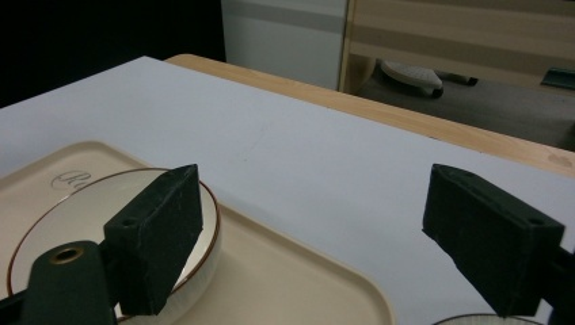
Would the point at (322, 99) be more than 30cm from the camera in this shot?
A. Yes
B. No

A.

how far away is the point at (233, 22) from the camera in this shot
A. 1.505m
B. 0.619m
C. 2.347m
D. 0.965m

A.

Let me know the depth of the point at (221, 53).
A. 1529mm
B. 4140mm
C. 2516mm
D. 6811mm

A.

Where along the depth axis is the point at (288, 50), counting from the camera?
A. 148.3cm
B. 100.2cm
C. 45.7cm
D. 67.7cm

A.

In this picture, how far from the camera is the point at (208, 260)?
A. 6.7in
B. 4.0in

A.

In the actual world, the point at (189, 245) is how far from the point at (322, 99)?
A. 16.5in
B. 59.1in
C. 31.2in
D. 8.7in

A.

